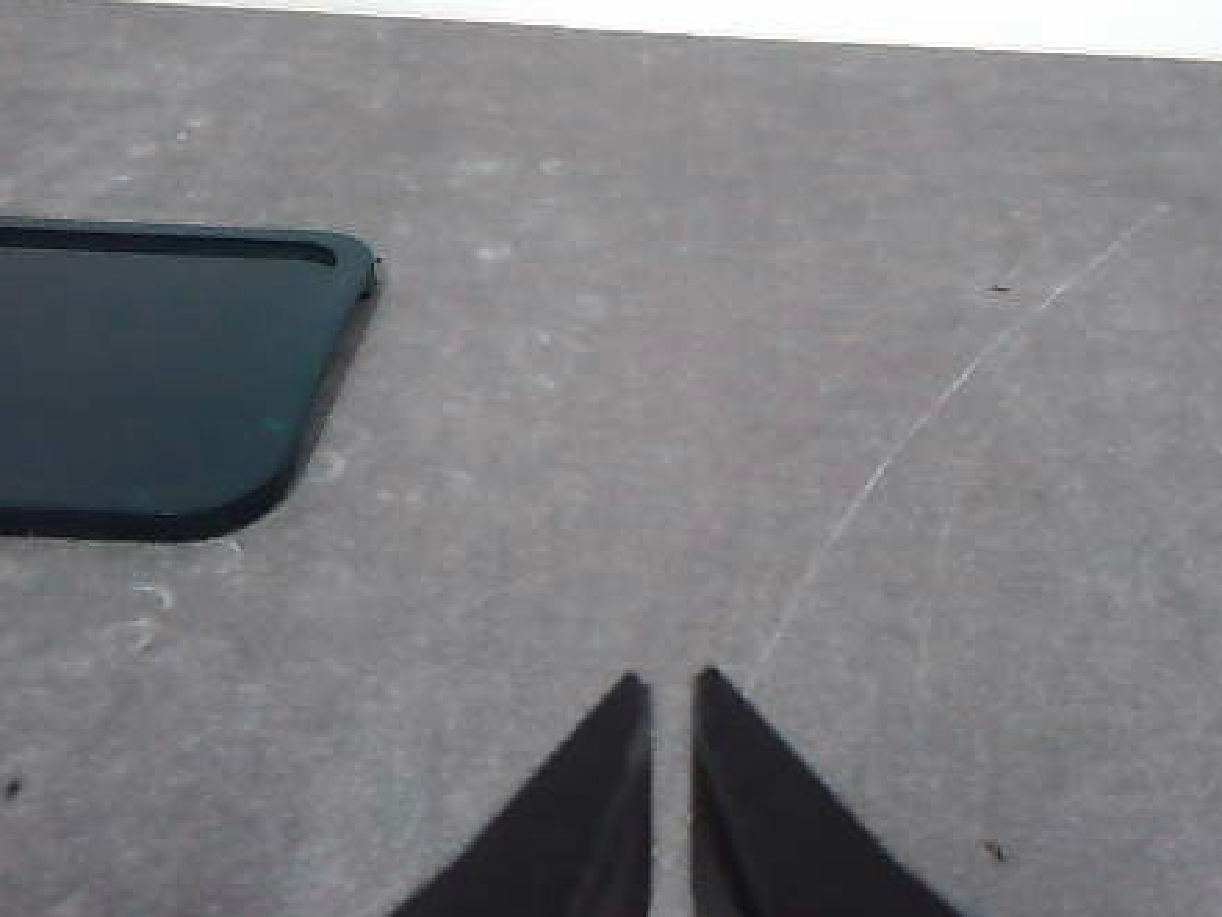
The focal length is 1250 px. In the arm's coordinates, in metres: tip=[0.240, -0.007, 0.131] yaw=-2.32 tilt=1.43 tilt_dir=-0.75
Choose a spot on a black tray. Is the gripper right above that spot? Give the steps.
Black tray: at (37, 367)
Where the gripper would land: below the image
Error right in the image: about -0.182 m
Error up in the image: about 0.231 m
Image right, in the arm's axes = (cos(yaw), sin(yaw)) = (cos(-2.32), sin(-2.32)) = (-0.681, -0.732)
Image up, in the arm's axes = (-sin(yaw), cos(yaw)) = (0.732, -0.681)
Move = error right * image right + error up * image up = -0.182 * (-0.681, -0.732) + 0.231 * (0.732, -0.681) = (0.293, -0.024) m
Goal = tip + move = (0.240, -0.007) + (0.293, -0.024) = (0.533, -0.031) m
Distance to move = sqrt(0.293^2 + (-0.024)^2) = 0.294 m
Lined up (within 0.02 m)? 0.294 >= 0.02, so no
